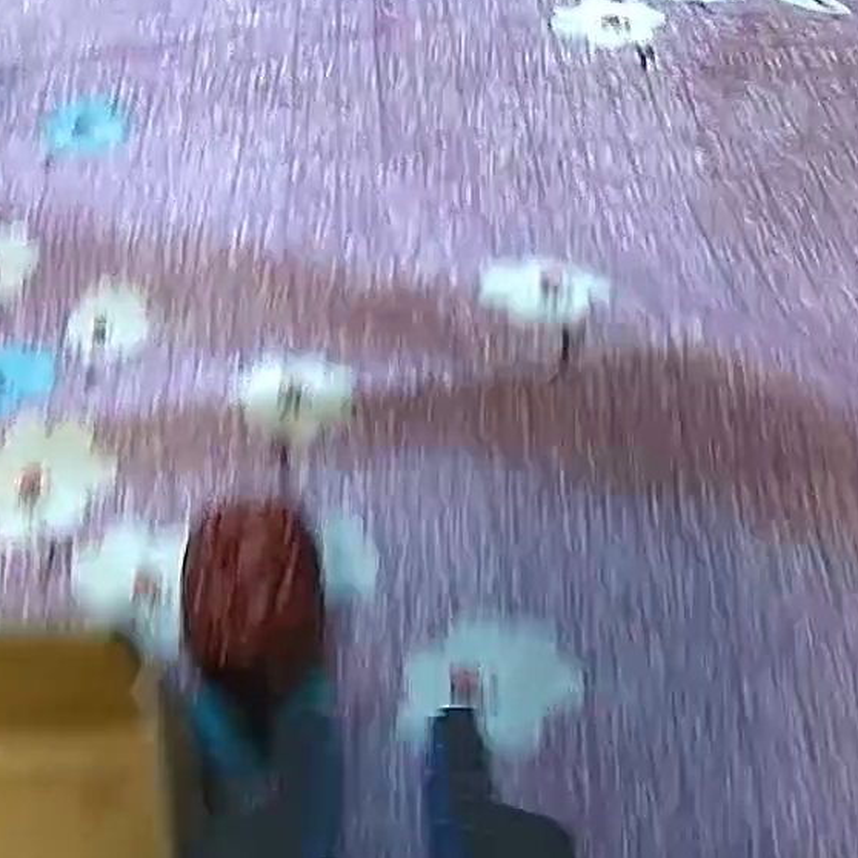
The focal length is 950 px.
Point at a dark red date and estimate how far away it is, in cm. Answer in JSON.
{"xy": [249, 583], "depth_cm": 13.4}
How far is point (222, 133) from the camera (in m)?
0.197
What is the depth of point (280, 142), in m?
0.195
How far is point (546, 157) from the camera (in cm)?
18.9
